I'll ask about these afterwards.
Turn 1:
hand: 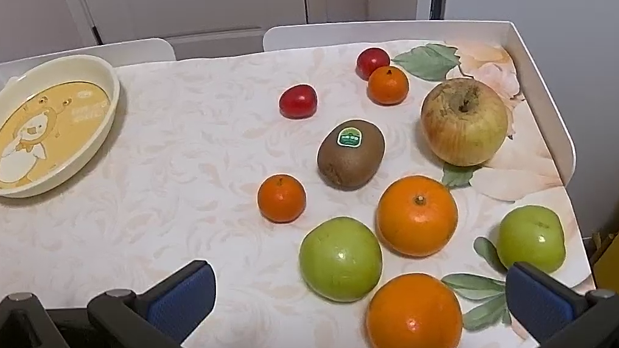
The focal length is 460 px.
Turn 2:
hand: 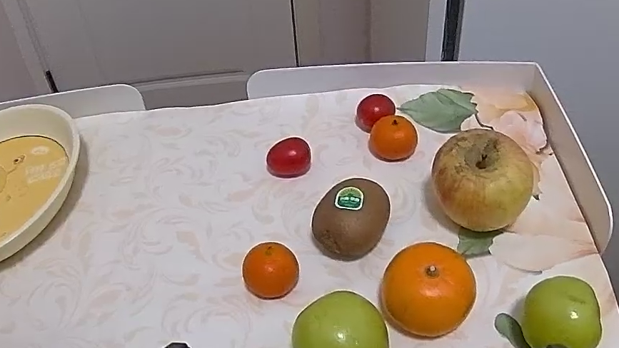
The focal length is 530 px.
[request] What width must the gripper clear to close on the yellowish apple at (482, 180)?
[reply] 7.3 cm
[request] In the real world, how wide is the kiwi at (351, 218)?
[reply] 4.9 cm
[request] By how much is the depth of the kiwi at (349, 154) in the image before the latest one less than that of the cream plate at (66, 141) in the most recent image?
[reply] 8.5 cm
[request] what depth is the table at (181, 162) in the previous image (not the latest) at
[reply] 39.1 cm
